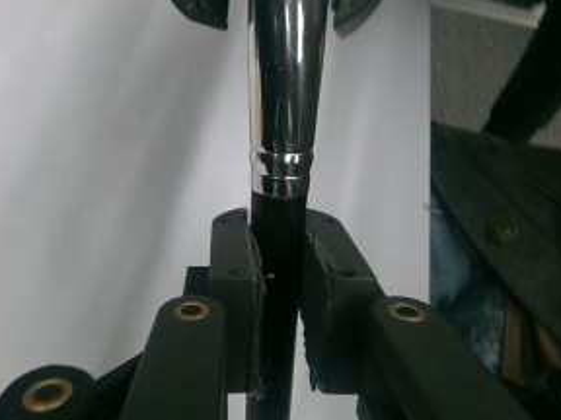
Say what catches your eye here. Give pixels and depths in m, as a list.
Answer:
- makeup brush (287, 92): 0.083 m

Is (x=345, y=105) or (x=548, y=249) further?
(x=548, y=249)

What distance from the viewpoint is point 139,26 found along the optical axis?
234mm

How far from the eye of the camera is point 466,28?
4.059ft

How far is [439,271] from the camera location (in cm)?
30.6

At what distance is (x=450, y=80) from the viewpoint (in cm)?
114.2

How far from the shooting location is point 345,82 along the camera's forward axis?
9.33 inches

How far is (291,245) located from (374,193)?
0.123m

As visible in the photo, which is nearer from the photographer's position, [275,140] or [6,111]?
[275,140]

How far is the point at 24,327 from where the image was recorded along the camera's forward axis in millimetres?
158

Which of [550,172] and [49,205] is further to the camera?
[550,172]

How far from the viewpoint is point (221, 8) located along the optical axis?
7.6 cm

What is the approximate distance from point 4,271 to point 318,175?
14.7 cm

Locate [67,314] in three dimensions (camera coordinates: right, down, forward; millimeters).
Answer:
(-87, 43, 164)

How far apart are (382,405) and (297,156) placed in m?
0.049

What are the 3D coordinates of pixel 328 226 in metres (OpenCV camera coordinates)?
(0.011, 0.004, 0.104)

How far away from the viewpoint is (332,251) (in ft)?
0.296

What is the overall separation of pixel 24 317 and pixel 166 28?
170mm
